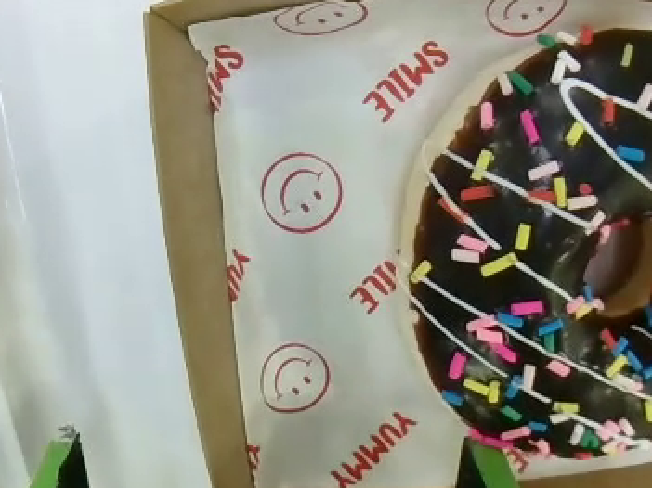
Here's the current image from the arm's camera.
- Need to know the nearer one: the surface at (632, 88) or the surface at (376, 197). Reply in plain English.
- The surface at (632, 88) is closest.
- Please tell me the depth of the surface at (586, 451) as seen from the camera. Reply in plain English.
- About 13.8 centimeters from the camera.
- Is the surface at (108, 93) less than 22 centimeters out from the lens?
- Yes.
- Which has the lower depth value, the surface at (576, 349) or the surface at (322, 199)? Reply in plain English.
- Should be the surface at (576, 349).
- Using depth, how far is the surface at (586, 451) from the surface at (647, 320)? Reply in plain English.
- Approximately 3.2 centimeters.
